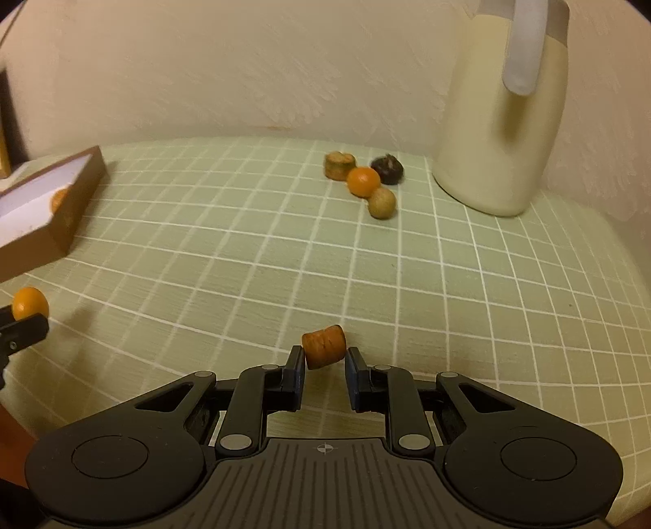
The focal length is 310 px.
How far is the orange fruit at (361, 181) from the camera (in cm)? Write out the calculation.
True size ≈ 3.2 cm
Opposite edges: (351, 192), (374, 169)
Size in pixels = sqrt((374 - 351)^2 + (192 - 169)^2) = 33 px
Distance from the camera = focal length * true size / size in pixels = 310 * 3.2 / 33 = 30.1 cm
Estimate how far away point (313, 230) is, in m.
0.266
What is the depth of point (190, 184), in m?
0.318
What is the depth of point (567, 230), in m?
0.294
